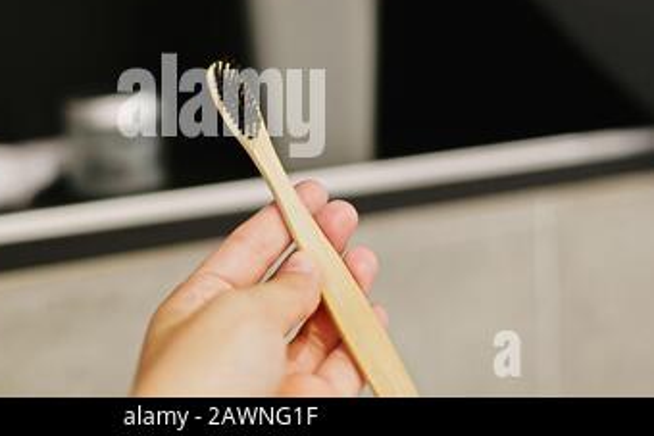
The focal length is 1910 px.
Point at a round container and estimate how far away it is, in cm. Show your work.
Location: (114, 145)
Edge pixels: (108, 95), (120, 193)
Apparent span = √((120 - 108)² + (193 - 95)²) = 99 px
Real span ≈ 5.0 cm
Depth = focal length × real span / apparent span = 1910 × 5.0 / 99 = 96.5 cm
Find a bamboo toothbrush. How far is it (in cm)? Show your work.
Location: (310, 239)
Edge pixels: (214, 66), (399, 392)
Apparent span = √((399 - 214)² + (392 - 66)²) = 375 px
Real span ≈ 14.0 cm
Depth = focal length × real span / apparent span = 1910 × 14.0 / 375 = 71.3 cm
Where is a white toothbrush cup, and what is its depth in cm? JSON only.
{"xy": [322, 43], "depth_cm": 101.4}
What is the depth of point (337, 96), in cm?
102.3
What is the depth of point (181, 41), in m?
1.116
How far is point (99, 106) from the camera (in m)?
0.973
